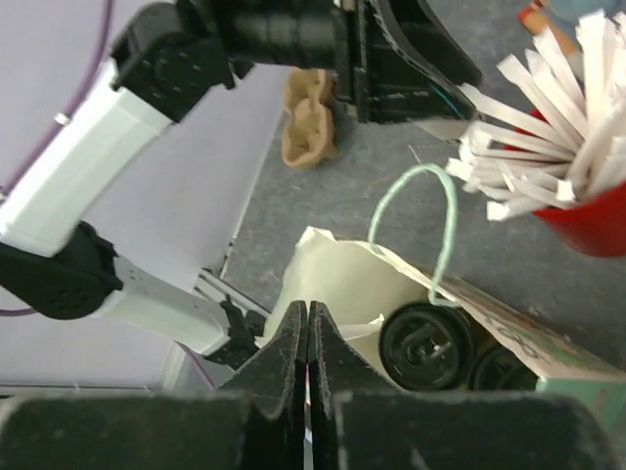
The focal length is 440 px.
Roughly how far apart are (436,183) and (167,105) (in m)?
0.392

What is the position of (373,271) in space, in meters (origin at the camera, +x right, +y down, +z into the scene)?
(0.058, 0.035, 0.414)

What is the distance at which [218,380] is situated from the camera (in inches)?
32.66

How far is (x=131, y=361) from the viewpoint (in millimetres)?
913

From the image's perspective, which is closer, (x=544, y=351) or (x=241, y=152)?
(x=544, y=351)

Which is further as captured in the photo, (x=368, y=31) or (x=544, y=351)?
(x=368, y=31)

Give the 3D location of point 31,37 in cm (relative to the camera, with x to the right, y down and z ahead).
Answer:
(-43.2, -30.3, 67.3)

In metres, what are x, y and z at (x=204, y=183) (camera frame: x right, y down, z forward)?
(-0.229, -0.109, 0.926)

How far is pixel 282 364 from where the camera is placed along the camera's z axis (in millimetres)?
89

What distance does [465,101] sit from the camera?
322 millimetres

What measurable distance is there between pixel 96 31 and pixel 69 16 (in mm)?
42

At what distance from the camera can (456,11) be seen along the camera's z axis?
0.662 m

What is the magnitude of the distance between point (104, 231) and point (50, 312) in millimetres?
400

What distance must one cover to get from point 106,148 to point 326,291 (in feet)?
0.729

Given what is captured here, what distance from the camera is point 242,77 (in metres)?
0.387

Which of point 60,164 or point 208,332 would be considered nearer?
point 60,164

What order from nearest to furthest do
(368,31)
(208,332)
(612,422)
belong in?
(368,31) → (612,422) → (208,332)

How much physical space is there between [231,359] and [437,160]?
1.350 feet

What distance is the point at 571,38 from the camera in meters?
0.518

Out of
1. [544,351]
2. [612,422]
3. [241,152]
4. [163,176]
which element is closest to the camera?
[544,351]

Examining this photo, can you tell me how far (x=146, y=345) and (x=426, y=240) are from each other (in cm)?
65.1

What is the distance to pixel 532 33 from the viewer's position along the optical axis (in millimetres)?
564

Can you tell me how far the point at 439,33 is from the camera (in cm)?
34.0
